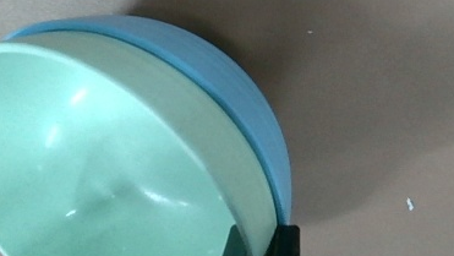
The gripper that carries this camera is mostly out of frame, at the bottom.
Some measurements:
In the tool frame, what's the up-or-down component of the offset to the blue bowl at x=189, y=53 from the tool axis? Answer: Shift 6.9 centimetres up to line up.
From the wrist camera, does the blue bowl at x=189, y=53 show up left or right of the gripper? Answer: That's left.
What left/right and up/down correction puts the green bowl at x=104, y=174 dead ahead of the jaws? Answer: 7.4 centimetres left and 1.1 centimetres up, roughly.
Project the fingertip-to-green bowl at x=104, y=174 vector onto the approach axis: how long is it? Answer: Approx. 5.0 centimetres.
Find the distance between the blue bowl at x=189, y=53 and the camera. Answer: I'd say 15.1 centimetres.
